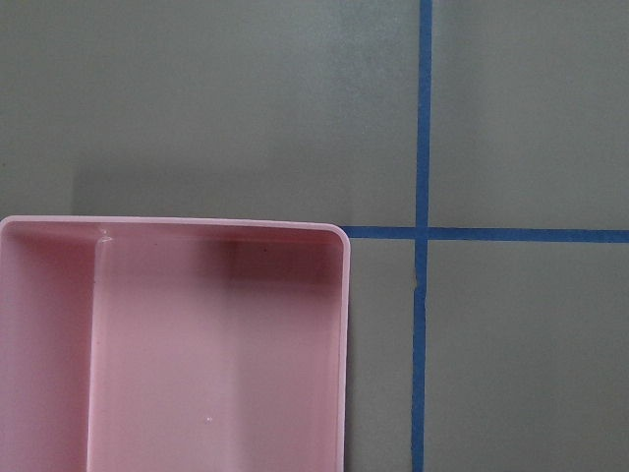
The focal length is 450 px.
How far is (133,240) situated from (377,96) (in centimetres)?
24.9

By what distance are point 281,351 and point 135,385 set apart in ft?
0.441

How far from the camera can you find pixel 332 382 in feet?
1.262

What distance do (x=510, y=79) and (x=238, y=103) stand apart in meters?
0.232

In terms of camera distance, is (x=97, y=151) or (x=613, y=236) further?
(x=97, y=151)

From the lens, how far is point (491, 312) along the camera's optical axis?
0.373 metres

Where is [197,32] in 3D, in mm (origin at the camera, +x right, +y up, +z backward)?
(-107, 181, -409)

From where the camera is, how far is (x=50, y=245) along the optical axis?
360 mm

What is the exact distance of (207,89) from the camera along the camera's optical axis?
1.332 ft

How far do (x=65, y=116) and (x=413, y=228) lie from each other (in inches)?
13.13

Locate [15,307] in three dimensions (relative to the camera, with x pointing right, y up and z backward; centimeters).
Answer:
(-21.7, -5.3, -32.8)

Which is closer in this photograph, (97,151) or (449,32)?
(449,32)

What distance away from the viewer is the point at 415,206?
0.382 m

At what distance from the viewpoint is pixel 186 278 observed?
0.400 meters

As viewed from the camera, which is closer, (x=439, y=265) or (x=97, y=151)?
(x=439, y=265)

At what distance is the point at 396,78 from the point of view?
38.7 centimetres

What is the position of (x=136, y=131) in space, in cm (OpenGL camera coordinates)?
(-16.3, 9.4, -41.2)

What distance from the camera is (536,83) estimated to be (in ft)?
1.227

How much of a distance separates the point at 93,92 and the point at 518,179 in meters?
0.383

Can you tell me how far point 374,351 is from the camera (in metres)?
0.382

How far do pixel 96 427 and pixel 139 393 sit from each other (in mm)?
49
